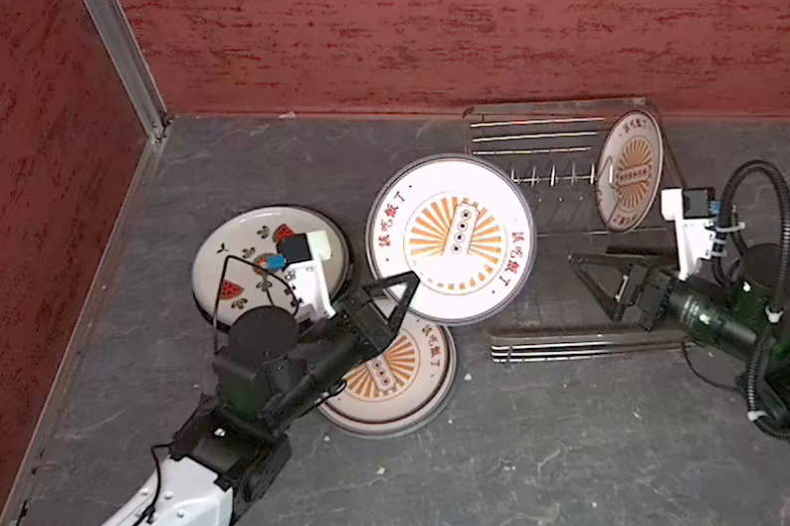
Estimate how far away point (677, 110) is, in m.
1.283
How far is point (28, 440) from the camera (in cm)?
93.4
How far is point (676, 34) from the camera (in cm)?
114.2
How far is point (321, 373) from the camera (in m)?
0.670
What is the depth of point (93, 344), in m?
0.987
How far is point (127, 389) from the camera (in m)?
0.932
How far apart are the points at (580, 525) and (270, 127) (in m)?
0.798
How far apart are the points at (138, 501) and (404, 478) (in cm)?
38.4
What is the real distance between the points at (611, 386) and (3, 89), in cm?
84.5
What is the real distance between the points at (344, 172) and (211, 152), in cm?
23.0
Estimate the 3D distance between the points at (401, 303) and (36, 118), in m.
0.577
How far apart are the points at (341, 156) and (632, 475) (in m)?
0.660
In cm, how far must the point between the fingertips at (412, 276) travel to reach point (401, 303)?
3.9
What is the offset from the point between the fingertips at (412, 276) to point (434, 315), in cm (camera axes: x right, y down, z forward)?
2.4, 3.8, -1.8
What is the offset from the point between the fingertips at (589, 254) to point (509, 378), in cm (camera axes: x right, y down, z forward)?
-7.8, 17.7, 15.9
